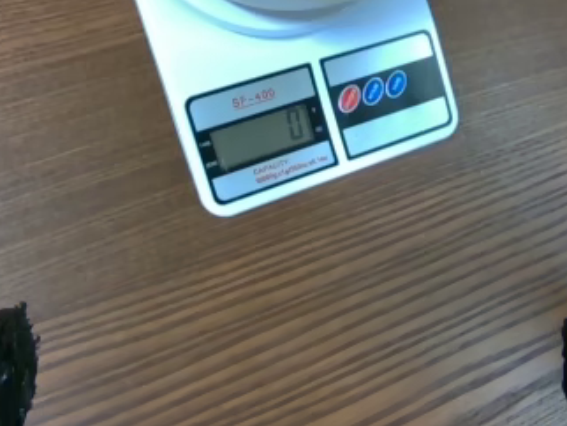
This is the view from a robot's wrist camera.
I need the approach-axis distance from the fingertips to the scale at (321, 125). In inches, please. 7.9
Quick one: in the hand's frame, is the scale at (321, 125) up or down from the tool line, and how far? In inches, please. 2.0 down
